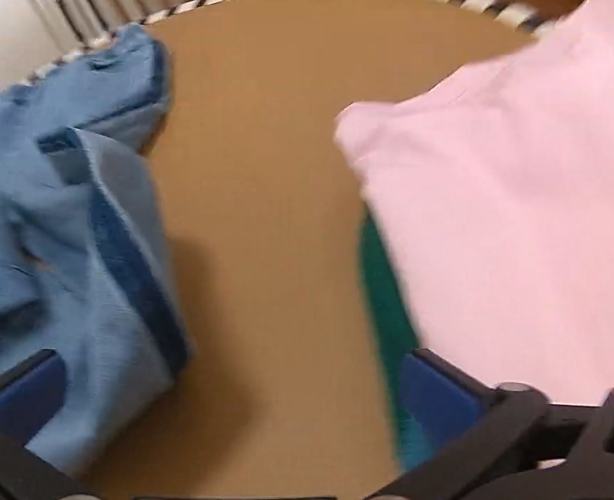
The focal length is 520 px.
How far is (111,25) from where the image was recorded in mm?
1155

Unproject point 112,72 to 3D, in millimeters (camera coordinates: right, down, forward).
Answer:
(-208, -195, 518)

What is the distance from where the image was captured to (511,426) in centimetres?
8.0

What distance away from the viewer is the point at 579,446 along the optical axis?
0.071m

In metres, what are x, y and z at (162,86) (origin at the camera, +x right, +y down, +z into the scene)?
(-0.148, -0.171, 0.509)

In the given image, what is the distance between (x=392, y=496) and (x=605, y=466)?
33 mm

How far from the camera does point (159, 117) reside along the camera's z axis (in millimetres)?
493

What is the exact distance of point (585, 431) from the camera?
75 millimetres

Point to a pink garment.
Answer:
(591, 225)

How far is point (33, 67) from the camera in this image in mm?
1164

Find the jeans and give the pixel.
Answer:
(29, 260)

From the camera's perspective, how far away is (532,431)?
0.080 m

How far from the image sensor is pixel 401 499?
2.41 inches
